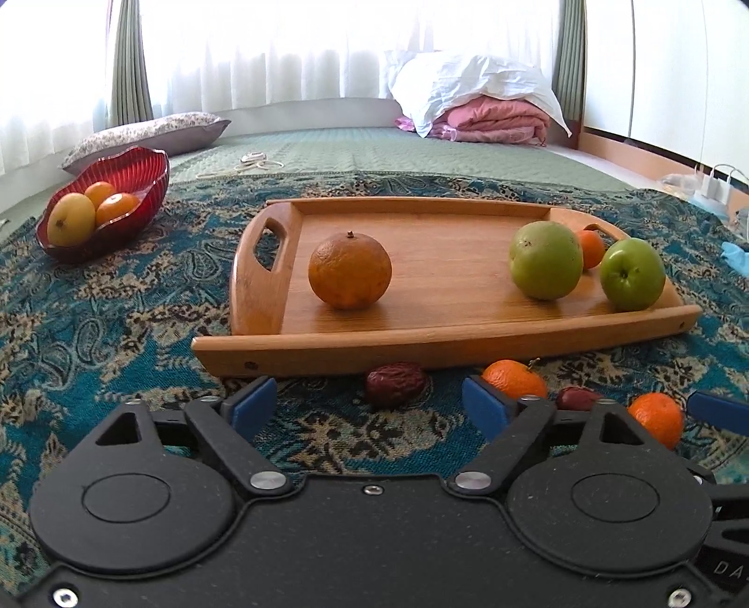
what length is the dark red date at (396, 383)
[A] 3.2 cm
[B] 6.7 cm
[A] 3.2 cm
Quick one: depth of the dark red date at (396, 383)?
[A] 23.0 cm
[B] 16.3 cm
[B] 16.3 cm
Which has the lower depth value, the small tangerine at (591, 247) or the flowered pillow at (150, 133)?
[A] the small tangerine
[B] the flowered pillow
[A] the small tangerine
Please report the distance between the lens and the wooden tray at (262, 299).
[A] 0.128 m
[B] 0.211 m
[B] 0.211 m
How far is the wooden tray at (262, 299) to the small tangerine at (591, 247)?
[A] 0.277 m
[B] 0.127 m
[A] 0.277 m
